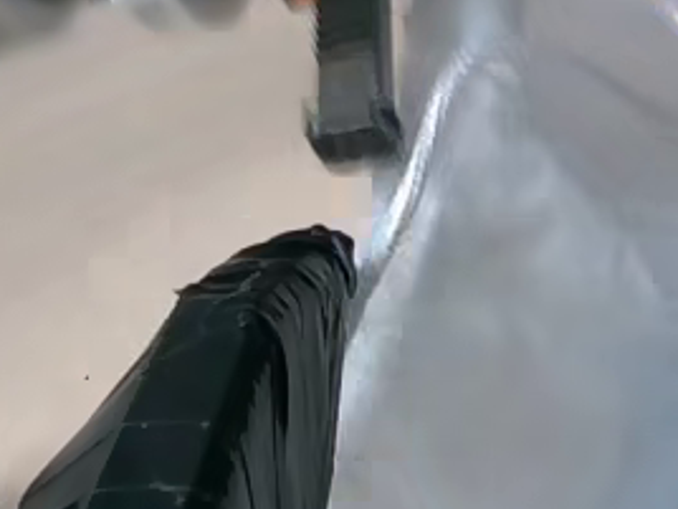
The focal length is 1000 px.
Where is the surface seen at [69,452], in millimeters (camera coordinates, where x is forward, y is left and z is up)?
(71, 18, -13)

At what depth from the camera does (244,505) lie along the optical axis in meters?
0.068

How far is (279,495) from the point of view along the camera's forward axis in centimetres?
7.5

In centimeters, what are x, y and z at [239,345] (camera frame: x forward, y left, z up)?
(7.4, 0.7, -0.6)

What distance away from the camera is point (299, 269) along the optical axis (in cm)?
8.7

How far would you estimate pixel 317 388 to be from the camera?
0.287 ft

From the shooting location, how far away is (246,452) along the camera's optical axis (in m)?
0.068

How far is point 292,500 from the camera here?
0.256 feet

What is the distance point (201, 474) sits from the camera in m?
0.064

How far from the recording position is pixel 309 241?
0.317ft

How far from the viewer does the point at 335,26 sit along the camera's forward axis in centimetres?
14.5
